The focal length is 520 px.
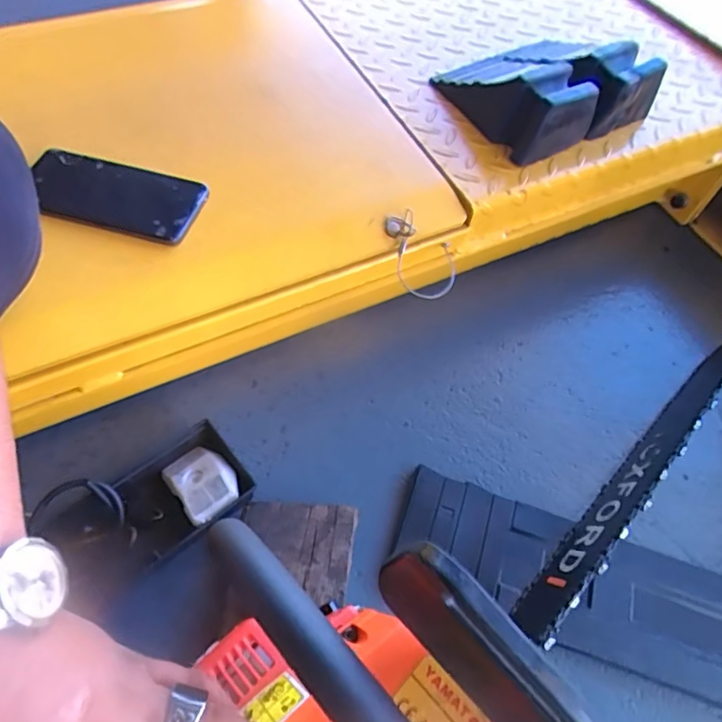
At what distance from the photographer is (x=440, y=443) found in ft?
1.925

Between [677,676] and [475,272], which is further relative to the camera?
[475,272]

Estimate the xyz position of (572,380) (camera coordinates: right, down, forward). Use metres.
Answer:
(0.255, 0.023, 0.633)

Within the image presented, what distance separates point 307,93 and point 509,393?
17.04 inches

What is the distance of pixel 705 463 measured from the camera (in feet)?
1.920

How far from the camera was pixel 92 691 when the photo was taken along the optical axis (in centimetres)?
22.4

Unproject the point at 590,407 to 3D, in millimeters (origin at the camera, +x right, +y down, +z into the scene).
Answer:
(271, 55, 620)

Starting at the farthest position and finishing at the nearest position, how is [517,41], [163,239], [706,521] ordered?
[517,41]
[706,521]
[163,239]

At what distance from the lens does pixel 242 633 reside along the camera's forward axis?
1.136 feet

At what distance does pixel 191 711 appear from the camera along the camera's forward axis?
9.30 inches

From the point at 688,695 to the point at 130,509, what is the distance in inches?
21.56

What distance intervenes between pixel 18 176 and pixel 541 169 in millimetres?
463

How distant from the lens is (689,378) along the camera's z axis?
0.643m

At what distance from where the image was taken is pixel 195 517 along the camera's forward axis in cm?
49.8

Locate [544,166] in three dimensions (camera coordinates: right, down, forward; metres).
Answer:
(0.188, -0.199, 0.536)

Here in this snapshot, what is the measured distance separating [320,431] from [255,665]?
0.282 meters

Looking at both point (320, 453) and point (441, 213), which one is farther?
point (320, 453)

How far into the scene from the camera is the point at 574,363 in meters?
0.647

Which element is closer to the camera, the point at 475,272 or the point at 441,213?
the point at 441,213

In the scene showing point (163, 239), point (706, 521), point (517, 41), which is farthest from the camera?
point (517, 41)

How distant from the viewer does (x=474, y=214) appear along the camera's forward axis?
0.515 meters

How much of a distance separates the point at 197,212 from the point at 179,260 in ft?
0.178

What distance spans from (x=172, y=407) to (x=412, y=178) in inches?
14.17
